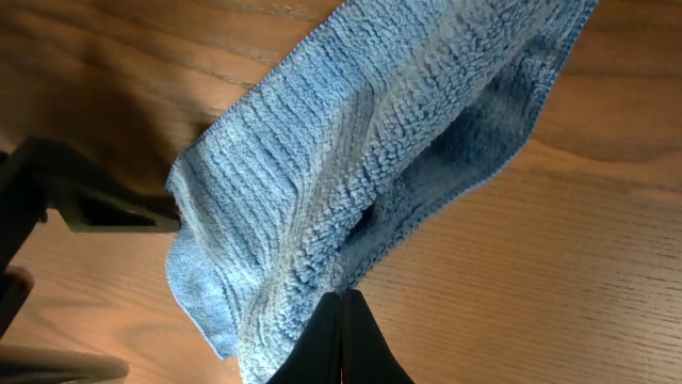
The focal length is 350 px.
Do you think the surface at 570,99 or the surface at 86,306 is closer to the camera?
The surface at 570,99
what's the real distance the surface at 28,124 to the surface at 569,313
Approx. 352 mm
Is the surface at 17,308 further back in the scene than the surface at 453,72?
Yes
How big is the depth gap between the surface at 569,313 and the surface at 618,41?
Approx. 62 mm
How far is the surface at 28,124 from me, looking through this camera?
Approx. 217 mm
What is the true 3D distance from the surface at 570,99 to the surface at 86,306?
Approx. 373 mm
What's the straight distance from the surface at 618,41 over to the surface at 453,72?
Approx. 74 mm
